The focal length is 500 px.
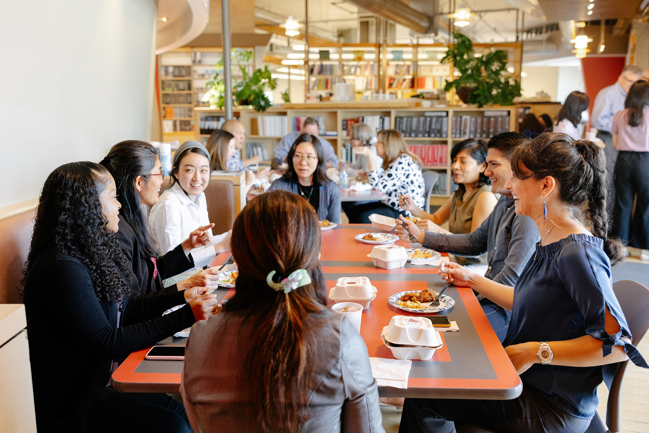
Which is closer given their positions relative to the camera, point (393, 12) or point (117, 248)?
point (117, 248)

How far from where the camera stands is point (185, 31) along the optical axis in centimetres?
499

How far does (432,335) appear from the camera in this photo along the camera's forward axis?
1338 millimetres

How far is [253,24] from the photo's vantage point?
9977 millimetres

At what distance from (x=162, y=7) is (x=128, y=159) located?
2.92 meters

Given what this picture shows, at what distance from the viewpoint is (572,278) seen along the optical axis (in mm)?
1378

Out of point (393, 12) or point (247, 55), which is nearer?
point (247, 55)

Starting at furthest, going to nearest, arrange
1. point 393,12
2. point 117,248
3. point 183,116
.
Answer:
1. point 183,116
2. point 393,12
3. point 117,248

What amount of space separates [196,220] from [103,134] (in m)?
0.79

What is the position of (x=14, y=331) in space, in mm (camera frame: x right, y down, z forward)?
(-726, 270, 1175)

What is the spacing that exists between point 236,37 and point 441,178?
5.42 metres

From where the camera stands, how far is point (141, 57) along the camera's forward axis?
156 inches

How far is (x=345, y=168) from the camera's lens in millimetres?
5590

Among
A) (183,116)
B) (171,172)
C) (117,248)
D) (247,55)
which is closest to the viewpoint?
(117,248)

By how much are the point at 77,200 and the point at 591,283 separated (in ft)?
4.81

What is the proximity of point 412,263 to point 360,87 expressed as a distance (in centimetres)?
1027

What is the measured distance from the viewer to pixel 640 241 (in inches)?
194

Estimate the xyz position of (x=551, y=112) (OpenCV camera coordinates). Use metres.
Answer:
(3.56, -1.63, 7.86)

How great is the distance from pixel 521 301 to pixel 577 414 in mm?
347

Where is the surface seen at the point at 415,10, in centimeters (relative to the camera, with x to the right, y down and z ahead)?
(181, -408, 996)

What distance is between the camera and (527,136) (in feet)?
7.91

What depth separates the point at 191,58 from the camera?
434 inches

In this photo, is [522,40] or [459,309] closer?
[459,309]
